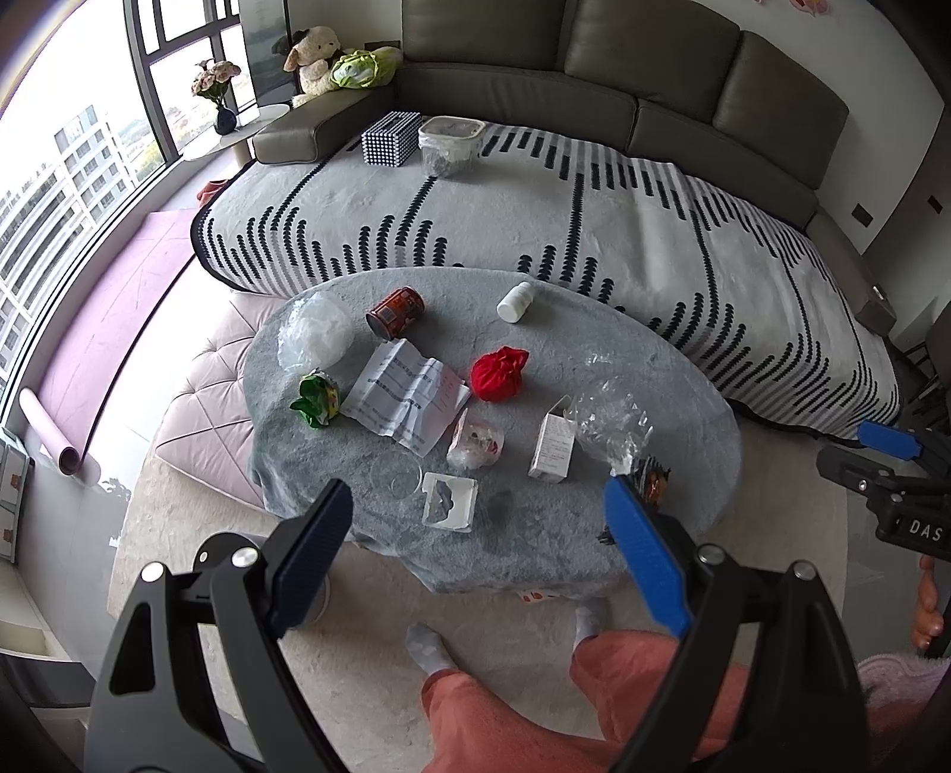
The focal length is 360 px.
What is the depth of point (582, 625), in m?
0.748
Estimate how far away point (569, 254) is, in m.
0.755
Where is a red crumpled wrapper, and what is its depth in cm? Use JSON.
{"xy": [498, 373], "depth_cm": 54.7}
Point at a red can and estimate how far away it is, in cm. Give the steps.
Pixel: (396, 313)
Opposite edges: (384, 298), (407, 327)
Apparent size = sqrt((407 - 384)^2 + (327 - 298)^2) = 37 px
Physical size ≈ 6.4 cm
Distance from the camera = focal length * physical size / apparent size = 360 * 6.4 / 37 = 62.3 cm
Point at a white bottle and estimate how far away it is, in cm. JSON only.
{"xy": [515, 302], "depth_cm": 63.6}
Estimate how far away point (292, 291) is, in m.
1.004
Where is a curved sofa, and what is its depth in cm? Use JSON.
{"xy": [624, 107], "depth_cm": 95.2}
